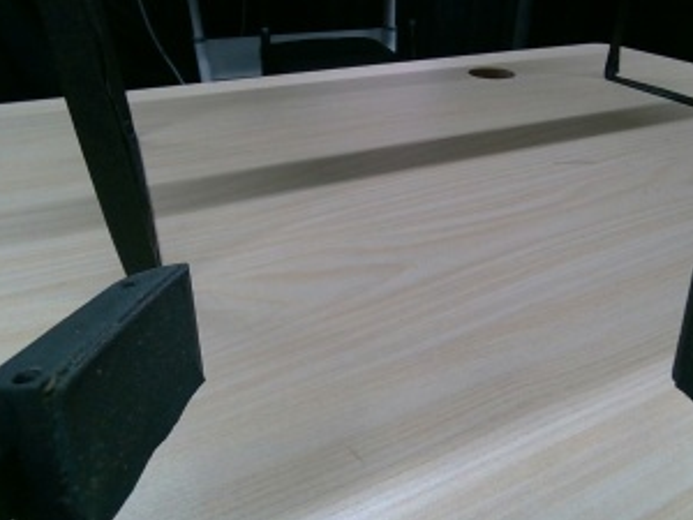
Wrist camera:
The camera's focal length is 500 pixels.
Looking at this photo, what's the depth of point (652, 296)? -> 8.0 in.
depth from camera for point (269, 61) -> 56.6 in.
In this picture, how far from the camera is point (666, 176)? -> 11.8 in.
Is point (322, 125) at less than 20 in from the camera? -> Yes.
